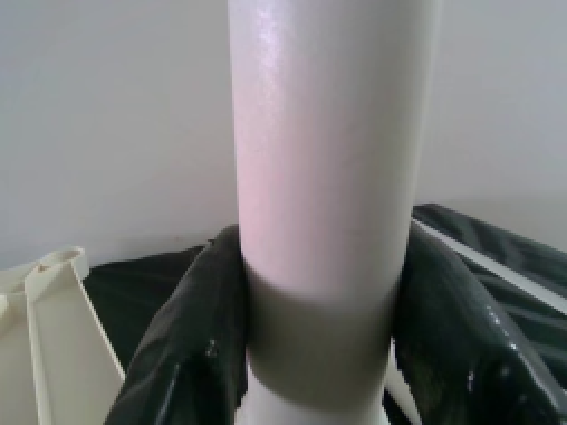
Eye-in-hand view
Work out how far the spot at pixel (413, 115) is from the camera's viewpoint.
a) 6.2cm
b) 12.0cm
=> a
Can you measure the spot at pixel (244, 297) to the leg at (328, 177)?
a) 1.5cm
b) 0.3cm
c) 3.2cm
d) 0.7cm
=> c
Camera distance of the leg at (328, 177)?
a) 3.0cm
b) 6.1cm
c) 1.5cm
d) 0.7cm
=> b
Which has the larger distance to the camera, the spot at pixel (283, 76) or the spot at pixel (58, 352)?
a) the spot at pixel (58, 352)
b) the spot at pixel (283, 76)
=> a
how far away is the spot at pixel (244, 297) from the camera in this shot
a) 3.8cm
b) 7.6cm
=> b
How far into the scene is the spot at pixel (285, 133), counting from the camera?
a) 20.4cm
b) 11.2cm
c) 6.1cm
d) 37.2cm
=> c
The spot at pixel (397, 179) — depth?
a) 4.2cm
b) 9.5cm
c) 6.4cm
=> c
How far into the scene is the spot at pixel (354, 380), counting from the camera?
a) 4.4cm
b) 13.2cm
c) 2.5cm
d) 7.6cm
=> d
